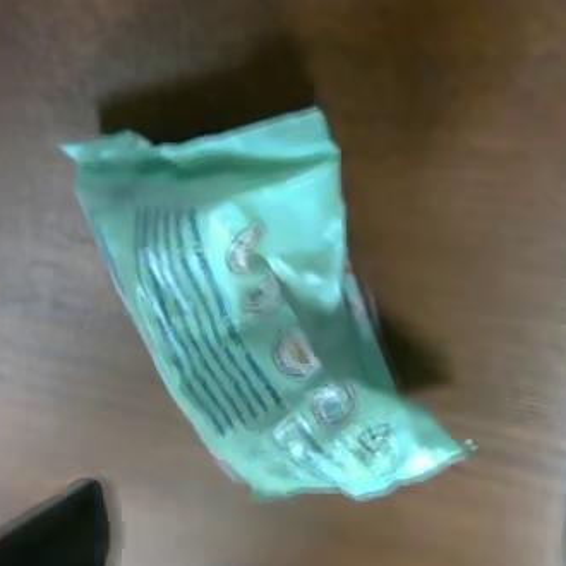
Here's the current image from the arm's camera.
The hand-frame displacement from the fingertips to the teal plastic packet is three centimetres to the left, four centimetres up and four centimetres forward.
